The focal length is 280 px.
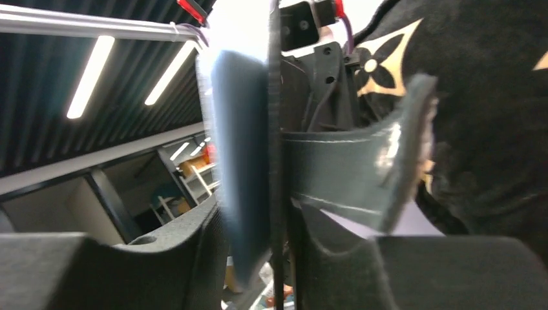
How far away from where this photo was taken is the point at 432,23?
373mm

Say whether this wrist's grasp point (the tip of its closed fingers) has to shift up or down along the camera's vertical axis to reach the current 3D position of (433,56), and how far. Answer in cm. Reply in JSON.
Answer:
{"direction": "up", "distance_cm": 15.1}

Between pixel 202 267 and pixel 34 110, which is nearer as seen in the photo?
pixel 202 267

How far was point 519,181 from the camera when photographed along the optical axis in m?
0.357

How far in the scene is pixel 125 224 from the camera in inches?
150.72

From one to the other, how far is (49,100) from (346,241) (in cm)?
352.4

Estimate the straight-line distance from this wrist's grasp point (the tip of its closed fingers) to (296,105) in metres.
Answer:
0.078

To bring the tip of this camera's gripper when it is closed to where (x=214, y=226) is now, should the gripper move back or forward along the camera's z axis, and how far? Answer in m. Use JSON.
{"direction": "back", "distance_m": 0.047}

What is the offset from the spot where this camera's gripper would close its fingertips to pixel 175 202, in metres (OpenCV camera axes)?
(-1.693, 0.851, 4.763)

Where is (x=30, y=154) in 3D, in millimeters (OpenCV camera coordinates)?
(-2907, 17, 3322)

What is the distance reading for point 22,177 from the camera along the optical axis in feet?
11.374

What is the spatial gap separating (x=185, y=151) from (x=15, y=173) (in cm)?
229.1

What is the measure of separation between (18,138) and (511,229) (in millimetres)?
4040

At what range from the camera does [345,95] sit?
0.229 metres

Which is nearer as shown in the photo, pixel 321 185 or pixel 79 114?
pixel 321 185

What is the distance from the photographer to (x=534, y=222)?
36.6cm

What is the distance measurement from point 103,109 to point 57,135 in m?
0.615

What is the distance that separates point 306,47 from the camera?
272 mm

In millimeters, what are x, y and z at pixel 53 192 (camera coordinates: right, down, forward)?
(-3201, 580, 4038)

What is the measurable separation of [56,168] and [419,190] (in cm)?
448.9

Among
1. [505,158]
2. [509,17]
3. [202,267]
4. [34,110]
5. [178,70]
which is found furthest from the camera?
[178,70]

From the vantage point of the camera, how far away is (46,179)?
3609 mm

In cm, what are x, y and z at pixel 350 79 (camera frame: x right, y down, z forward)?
(7.0, -6.6, 24.6)

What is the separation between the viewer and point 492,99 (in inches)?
13.65

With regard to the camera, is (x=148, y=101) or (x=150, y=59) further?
(x=148, y=101)

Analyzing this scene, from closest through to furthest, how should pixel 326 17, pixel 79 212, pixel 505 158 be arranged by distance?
pixel 326 17
pixel 505 158
pixel 79 212

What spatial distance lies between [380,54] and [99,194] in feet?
14.082
